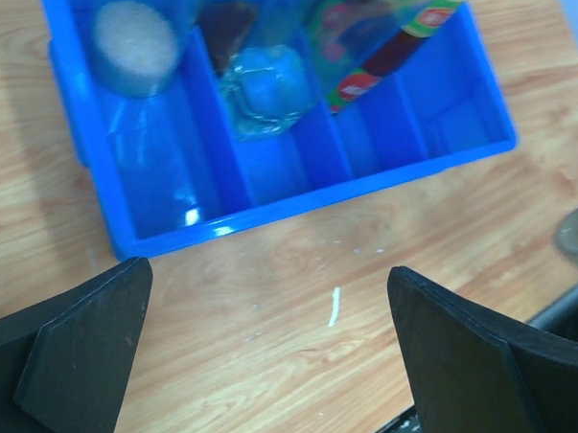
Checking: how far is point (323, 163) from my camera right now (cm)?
33.6 centimeters
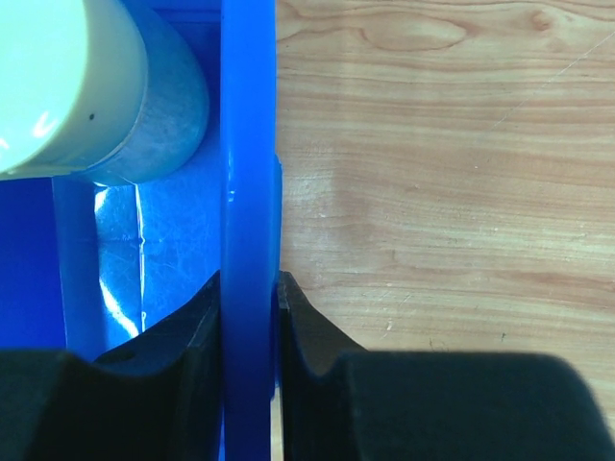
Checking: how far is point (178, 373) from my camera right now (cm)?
6.8 centimeters
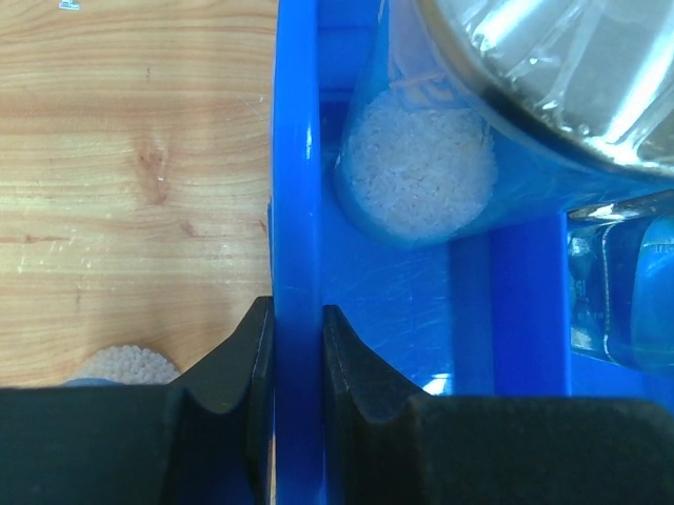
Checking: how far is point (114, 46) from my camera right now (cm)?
19.6 centimeters
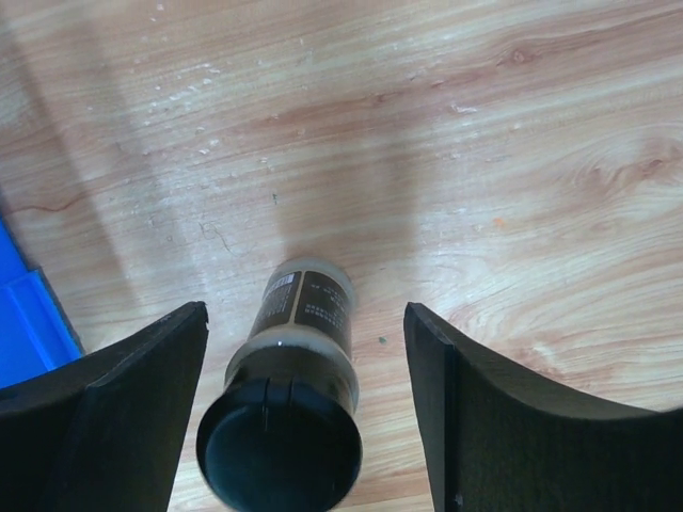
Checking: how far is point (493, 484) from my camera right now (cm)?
7.3 centimeters
